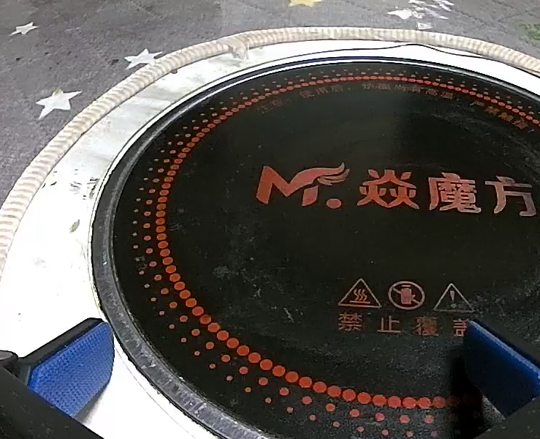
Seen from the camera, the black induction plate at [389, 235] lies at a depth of 193 millimetres.
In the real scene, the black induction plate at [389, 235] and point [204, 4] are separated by 252 millimetres, point to point.
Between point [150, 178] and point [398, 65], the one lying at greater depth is point [398, 65].
